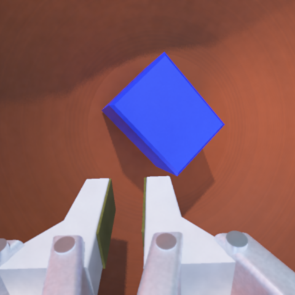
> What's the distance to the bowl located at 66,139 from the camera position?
About 11.5 centimetres.
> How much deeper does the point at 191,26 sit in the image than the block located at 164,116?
About 2.7 centimetres.
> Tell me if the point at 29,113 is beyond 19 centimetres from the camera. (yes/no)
No.
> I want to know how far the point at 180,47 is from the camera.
About 12.7 centimetres.
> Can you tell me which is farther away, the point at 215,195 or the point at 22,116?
The point at 215,195.
